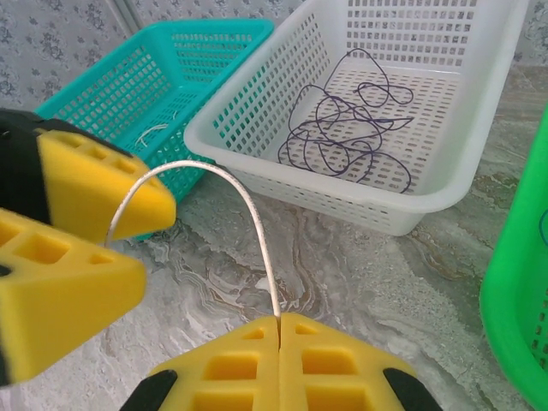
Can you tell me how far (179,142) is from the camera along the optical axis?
0.362 metres

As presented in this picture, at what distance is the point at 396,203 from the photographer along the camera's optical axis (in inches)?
9.07

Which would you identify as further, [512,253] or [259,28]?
[259,28]

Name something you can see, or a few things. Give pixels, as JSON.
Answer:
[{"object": "whitish cable", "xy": [224, 175]}]

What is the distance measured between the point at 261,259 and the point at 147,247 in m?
0.144

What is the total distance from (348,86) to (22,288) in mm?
485

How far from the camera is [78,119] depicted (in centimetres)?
48.5

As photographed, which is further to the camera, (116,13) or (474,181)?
(116,13)

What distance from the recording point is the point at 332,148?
16.40 inches

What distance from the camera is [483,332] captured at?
0.263 m

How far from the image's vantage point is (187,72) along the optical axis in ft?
1.889

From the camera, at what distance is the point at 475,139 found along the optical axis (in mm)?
248

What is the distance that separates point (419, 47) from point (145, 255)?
1.474ft

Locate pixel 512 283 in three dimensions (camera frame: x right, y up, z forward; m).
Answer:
(0.136, -0.045, 0.190)

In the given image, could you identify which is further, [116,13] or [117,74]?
[116,13]

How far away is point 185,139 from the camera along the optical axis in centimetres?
33.1

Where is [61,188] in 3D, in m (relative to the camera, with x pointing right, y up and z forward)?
(-0.093, 0.007, 0.145)

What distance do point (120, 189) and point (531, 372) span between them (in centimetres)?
21.4
